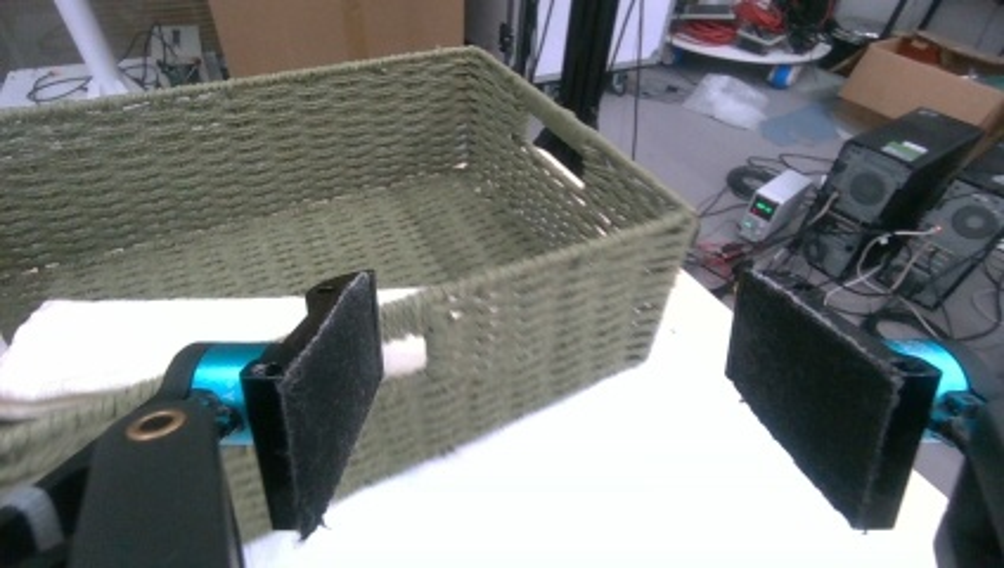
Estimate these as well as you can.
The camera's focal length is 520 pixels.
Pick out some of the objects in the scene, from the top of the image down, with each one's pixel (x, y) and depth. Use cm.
- red cable: [702, 31]; 250.3 cm
- power supply: [749, 39]; 239.3 cm
- cardboard box: [896, 76]; 198.0 cm
- clear plastic bag: [730, 100]; 224.3 cm
- black speaker: [886, 176]; 123.0 cm
- power supply: [773, 204]; 142.6 cm
- black speaker: [967, 221]; 121.3 cm
- green woven basket: [545, 261]; 23.5 cm
- black speaker: [851, 410]; 9.2 cm

